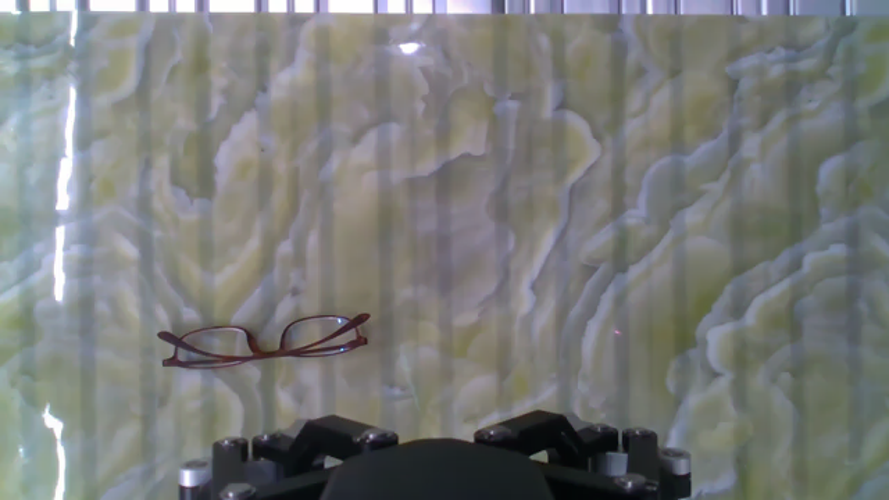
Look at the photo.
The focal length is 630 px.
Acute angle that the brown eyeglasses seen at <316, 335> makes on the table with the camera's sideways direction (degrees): 6
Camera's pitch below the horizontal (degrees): 89
